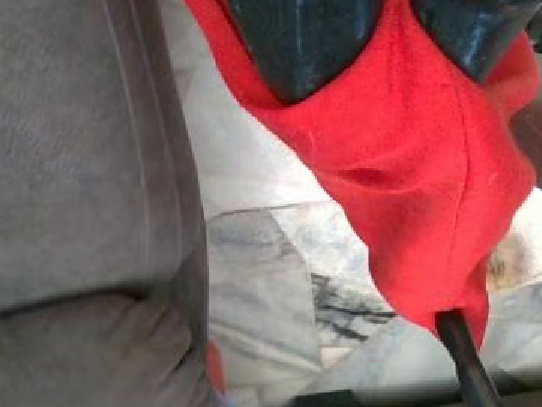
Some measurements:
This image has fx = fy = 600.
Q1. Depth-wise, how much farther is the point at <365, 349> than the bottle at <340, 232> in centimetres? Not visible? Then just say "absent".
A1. absent

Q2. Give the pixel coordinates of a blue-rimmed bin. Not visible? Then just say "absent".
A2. absent

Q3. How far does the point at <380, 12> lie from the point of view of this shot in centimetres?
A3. I'd estimate 6.2 centimetres.

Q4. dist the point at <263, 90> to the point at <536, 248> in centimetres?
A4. I get 110.9 centimetres.

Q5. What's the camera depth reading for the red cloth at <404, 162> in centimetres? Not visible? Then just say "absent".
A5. Roughly 8.0 centimetres.

